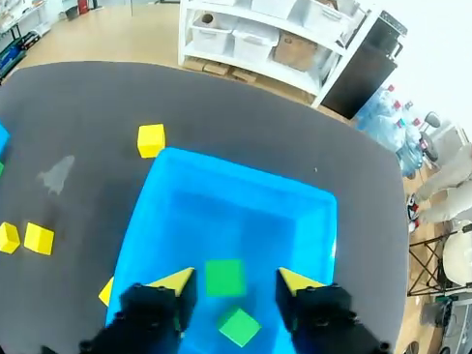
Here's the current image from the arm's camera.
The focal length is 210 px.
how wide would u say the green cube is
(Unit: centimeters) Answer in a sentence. The estimated width of the green cube is 3.4 centimeters.
